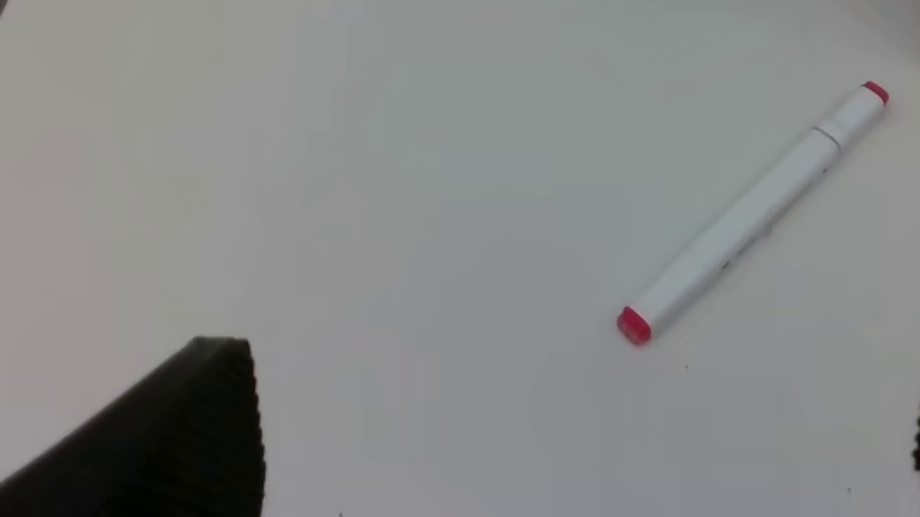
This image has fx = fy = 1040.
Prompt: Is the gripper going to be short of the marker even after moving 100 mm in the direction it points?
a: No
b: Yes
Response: b: Yes

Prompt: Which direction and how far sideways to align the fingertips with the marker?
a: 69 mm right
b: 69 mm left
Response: a: 69 mm right

